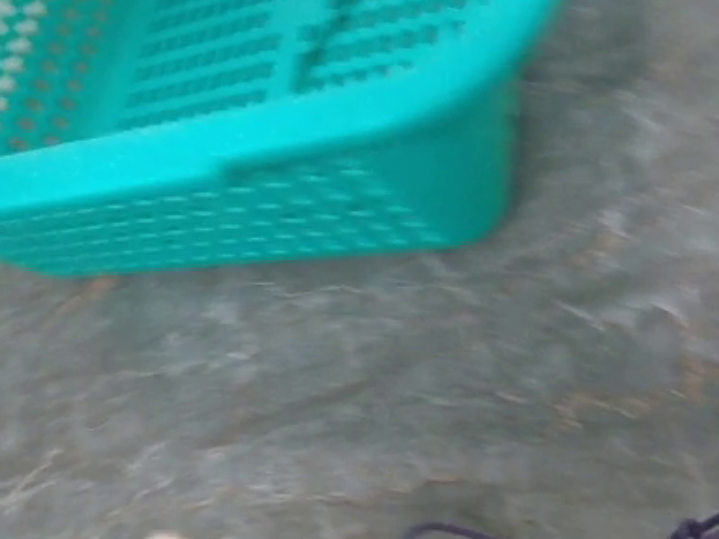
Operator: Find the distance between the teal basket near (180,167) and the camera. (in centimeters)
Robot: 14.4 centimeters, roughly.
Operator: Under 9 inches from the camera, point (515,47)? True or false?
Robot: true
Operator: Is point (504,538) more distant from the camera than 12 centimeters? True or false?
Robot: true
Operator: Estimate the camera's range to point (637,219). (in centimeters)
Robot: I'd estimate 21.7 centimeters.
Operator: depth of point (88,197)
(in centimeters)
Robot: Estimated at 15.4 centimeters.
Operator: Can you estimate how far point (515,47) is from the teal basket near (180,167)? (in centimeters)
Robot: Close to 6.6 centimeters.
